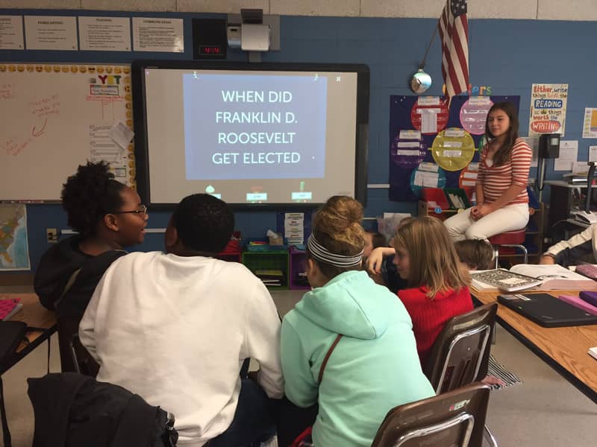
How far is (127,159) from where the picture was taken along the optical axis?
4.14 meters

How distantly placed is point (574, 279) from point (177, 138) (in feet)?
10.6

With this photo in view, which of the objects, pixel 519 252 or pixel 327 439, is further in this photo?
pixel 519 252

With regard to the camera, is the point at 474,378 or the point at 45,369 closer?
the point at 474,378

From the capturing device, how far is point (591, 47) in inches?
172

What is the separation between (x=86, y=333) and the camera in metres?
1.32

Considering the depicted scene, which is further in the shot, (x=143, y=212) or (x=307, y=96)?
(x=307, y=96)

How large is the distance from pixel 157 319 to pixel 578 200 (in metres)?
4.06

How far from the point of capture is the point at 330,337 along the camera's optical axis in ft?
3.83

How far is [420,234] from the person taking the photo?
1.76m

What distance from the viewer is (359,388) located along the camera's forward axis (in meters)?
1.09

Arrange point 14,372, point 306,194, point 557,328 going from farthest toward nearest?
point 306,194, point 14,372, point 557,328

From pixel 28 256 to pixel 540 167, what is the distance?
4.75 metres

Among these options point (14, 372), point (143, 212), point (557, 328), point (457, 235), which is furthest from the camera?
point (457, 235)

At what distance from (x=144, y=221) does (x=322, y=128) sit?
8.13 feet

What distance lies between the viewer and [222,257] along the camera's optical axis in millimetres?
4281

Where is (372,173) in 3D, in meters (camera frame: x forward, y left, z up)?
(4.39, -0.68, 0.47)

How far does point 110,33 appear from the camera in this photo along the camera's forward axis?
3.99m

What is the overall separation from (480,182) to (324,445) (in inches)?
120

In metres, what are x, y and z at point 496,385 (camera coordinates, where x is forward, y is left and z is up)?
(2.57, -1.08, -0.88)

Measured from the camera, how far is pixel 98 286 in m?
1.29

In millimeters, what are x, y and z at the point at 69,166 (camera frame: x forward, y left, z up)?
(4113, 1996, 497)

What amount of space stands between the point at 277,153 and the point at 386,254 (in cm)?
210
